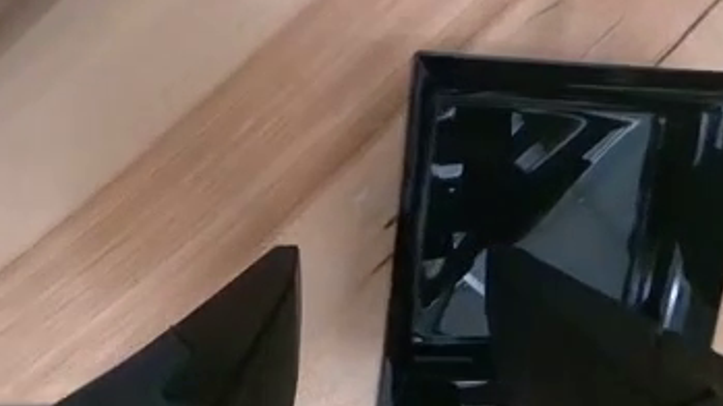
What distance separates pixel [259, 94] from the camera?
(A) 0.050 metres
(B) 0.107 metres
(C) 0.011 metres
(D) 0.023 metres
B

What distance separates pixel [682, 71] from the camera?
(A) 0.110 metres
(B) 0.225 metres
A

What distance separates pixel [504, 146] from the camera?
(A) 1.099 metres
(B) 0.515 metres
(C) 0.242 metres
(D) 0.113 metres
D

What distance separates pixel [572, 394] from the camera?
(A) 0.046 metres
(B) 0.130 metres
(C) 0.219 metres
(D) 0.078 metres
D

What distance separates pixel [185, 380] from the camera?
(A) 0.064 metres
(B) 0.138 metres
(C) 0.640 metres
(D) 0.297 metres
A

